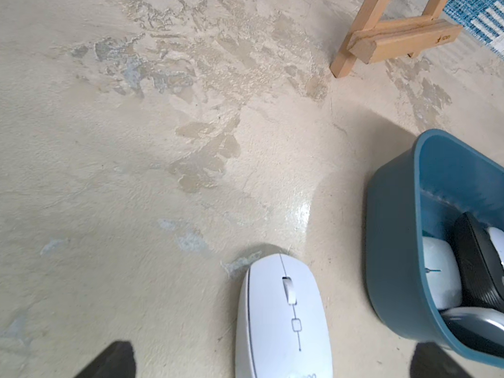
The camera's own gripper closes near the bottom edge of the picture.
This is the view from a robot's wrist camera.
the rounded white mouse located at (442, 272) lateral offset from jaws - Right 14 cm
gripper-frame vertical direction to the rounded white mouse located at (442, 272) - Down
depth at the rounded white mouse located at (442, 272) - 28 cm
